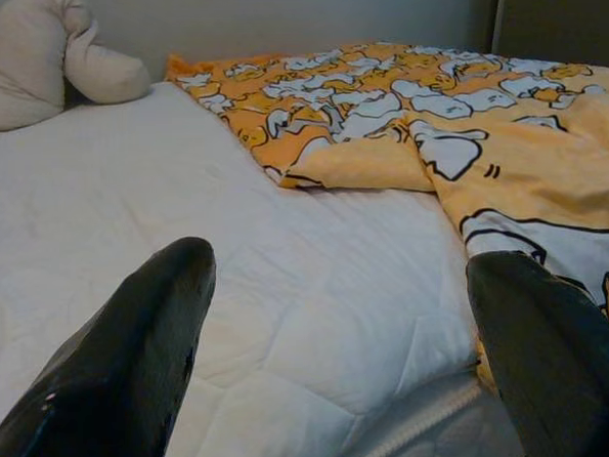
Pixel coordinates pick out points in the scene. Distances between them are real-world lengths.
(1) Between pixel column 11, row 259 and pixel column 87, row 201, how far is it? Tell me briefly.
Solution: Roughly 0.151 metres in a straight line.
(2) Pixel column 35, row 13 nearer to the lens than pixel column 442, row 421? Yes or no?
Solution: no
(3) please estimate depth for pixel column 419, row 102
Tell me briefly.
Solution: I'd say 0.868 metres.
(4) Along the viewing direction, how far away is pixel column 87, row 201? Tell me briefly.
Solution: Pixel column 87, row 201 sits about 0.662 metres away.
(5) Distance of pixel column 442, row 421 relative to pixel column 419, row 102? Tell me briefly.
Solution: Looks like 0.645 metres.
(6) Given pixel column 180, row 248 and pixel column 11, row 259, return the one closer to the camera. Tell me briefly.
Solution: Pixel column 180, row 248 is nearer the lens.
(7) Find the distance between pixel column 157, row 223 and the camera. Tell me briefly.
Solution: I'd say 0.579 metres.
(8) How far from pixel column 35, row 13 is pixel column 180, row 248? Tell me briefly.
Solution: Best guess: 1.270 metres.
